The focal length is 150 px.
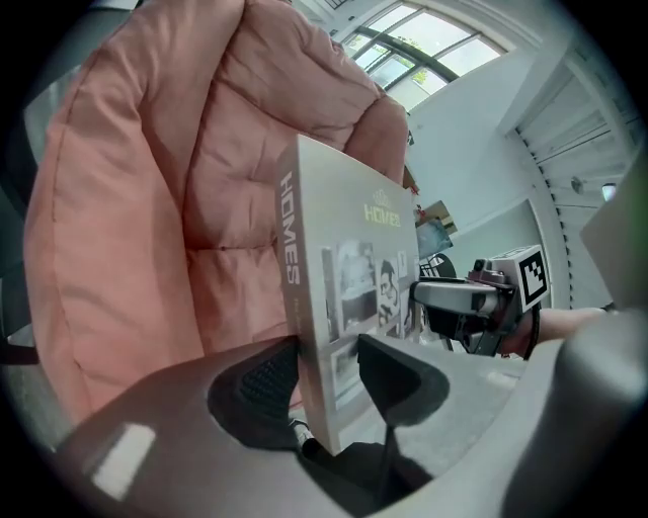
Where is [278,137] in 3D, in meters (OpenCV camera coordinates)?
(-0.097, -0.258, 0.260)

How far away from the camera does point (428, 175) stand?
2148mm

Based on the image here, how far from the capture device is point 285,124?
0.257 metres

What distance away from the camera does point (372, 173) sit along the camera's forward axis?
0.378 ft

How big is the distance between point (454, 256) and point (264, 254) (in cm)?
312.6

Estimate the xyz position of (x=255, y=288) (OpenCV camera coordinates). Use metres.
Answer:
(-0.144, 0.059, 0.298)

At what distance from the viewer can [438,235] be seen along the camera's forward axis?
1.911 m

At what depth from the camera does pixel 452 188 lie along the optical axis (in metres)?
1.993

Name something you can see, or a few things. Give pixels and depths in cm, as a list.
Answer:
- book (348, 294): 9.7 cm

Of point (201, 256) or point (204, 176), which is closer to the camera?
point (204, 176)

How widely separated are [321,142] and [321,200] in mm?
342

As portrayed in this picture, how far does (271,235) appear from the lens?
360mm

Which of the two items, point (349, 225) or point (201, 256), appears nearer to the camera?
point (349, 225)

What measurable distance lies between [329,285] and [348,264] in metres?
0.020

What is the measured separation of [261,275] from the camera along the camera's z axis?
0.321m

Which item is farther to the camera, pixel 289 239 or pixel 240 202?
pixel 240 202

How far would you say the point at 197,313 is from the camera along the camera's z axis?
19.3 centimetres

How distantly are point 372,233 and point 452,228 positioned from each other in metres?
2.956
